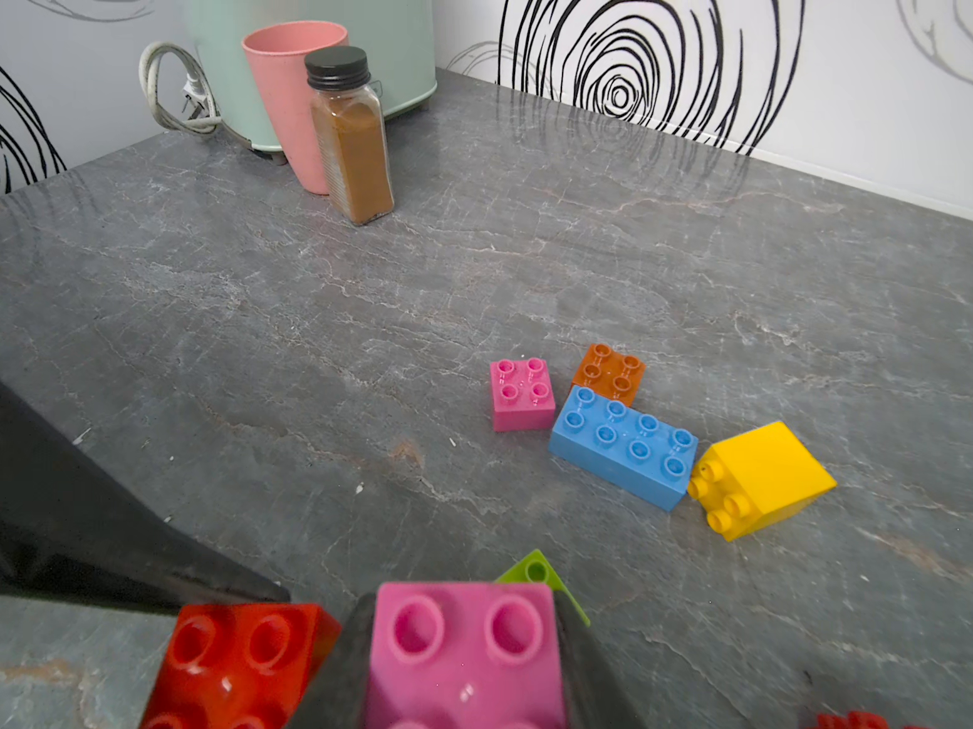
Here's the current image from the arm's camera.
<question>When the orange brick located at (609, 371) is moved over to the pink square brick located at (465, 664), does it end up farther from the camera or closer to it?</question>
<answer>closer</answer>
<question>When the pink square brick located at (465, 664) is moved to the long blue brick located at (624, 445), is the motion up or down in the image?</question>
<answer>up</answer>
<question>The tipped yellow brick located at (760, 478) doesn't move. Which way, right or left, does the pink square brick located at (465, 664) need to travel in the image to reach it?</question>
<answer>right</answer>
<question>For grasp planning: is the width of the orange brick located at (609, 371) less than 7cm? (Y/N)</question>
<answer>Y.</answer>
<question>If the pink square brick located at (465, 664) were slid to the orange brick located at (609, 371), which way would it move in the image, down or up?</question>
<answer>up</answer>
